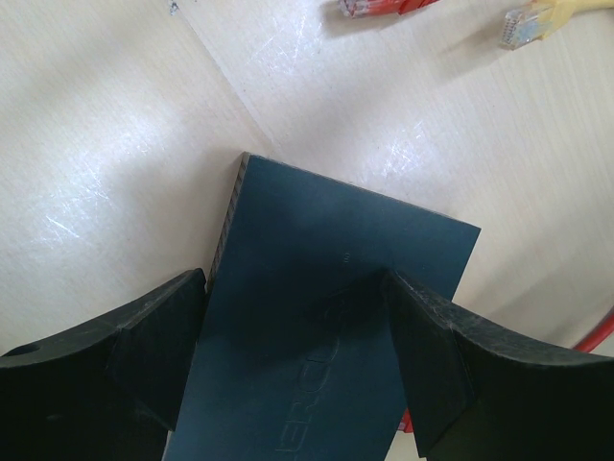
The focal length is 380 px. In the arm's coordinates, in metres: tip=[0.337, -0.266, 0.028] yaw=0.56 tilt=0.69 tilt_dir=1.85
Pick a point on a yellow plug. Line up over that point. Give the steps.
Yellow plug: pixel (533, 21)
Spot straight below the gripper: (295, 276)
Offset right in the picture ≈ 0.103 m
Offset up in the picture ≈ 0.101 m
Picture right, in the arm's axes = (cos(yaw), sin(yaw)) = (cos(0.56), sin(0.56)) = (0.847, 0.531)
Picture up, in the arm's axes = (-sin(yaw), cos(yaw)) = (-0.531, 0.847)
Move = offset right * picture right + offset up * picture up = 0.103 * (0.847, 0.531) + 0.101 * (-0.531, 0.847) = (0.034, 0.140) m
Target = tip + move = (0.337, -0.266) + (0.034, 0.140) = (0.371, -0.126) m
Distance to move = sqrt(0.034^2 + 0.140^2) = 0.144 m
Lined up before the move (within 0.02 m)? 0.144 >= 0.02, so no
